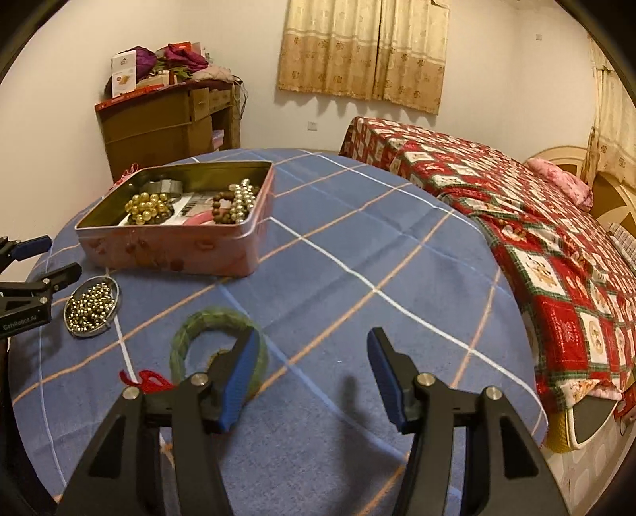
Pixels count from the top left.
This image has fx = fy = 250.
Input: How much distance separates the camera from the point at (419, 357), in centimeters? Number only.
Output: 14.3
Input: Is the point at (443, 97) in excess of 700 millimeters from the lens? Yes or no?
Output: Yes
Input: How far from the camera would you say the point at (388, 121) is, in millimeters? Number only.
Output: 1122
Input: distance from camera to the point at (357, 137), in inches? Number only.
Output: 44.7
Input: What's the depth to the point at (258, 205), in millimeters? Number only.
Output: 196
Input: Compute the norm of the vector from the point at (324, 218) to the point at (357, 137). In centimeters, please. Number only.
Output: 110.7
